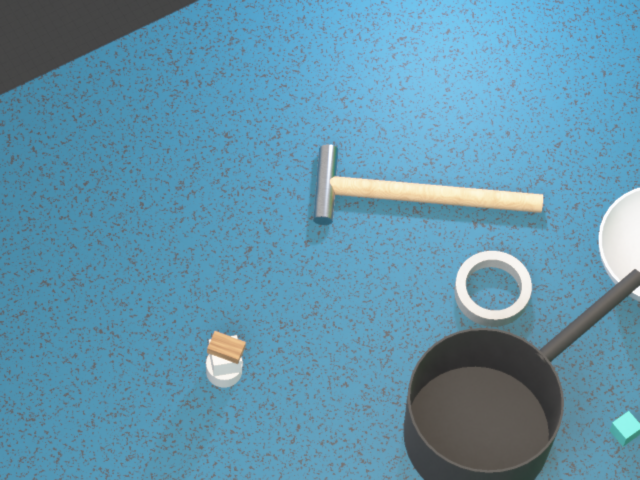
**If I'm looking through this camera, how far away is the pot located at [492, 399]? Roughly is fine.**
The range from the camera to the pot located at [492, 399] is 3.7 meters.

**If I'm looking through this camera, how far away is the block located at [226, 347]? Roughly is fine.**
The range from the camera to the block located at [226, 347] is 3.6 meters.

**If I'm looking through this camera, how far away is the spot at [287, 307]? Roughly is fine.**
The range from the camera to the spot at [287, 307] is 3.7 meters.

**If I'm looking through this camera, how far away is the hammer located at [406, 191]? Roughly is fine.**
The range from the camera to the hammer located at [406, 191] is 3.8 meters.

**If I'm looking through this camera, how far away is the cube located at [625, 428]? Roughly is fine.**
The range from the camera to the cube located at [625, 428] is 3.6 meters.

